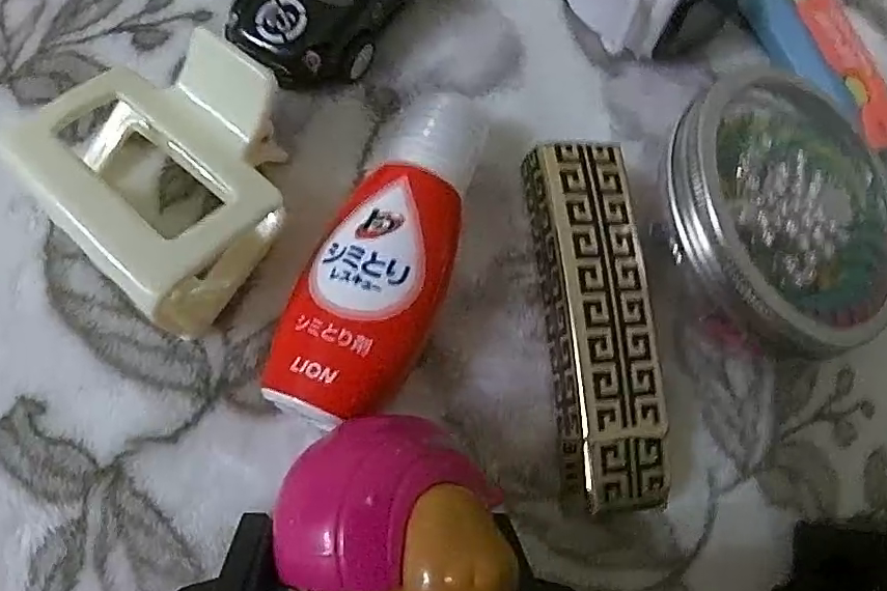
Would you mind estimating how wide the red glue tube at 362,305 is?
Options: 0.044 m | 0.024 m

0.024 m

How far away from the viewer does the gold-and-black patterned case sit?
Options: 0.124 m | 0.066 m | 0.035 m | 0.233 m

0.124 m

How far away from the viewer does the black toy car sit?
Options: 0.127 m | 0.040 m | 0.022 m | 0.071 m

0.127 m

